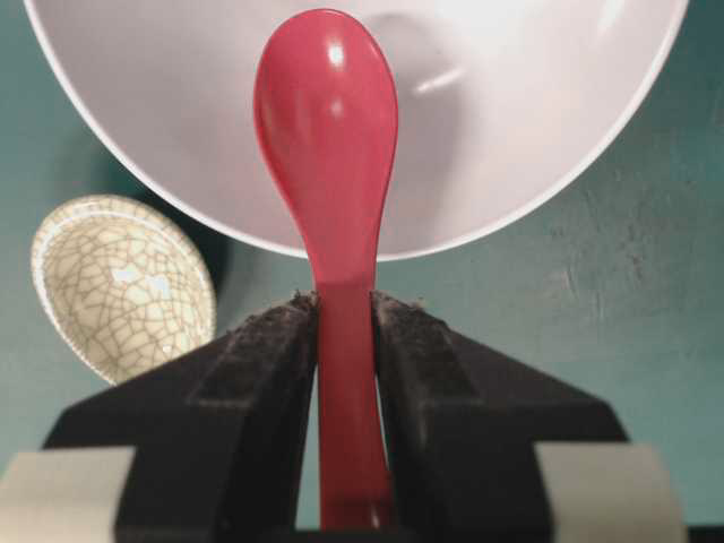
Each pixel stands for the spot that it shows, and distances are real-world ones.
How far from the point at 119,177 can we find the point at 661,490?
23.9cm

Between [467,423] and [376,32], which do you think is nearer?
[467,423]

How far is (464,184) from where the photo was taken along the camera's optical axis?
19.8 cm

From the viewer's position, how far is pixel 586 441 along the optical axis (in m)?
0.078

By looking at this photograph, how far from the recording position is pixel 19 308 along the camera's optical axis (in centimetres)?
30.4

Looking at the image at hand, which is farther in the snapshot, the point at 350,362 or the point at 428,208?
the point at 428,208

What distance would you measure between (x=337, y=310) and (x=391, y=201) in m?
0.052

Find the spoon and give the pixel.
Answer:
(329,125)

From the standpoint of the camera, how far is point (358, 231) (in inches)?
6.70

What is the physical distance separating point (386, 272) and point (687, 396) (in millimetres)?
138

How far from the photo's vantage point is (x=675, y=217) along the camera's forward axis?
0.265 metres

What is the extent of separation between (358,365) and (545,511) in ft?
0.292

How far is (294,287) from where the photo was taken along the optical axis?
29.1 cm

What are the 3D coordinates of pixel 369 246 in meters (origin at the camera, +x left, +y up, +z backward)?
(-0.003, 0.008, -0.169)

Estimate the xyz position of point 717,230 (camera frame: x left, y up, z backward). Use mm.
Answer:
(-131, 19, -266)

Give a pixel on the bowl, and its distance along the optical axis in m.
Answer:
(509, 102), 0.200 m

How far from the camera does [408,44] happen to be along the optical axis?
22.3cm

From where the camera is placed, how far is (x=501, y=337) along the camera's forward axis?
29.6cm

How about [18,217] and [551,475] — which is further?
[18,217]
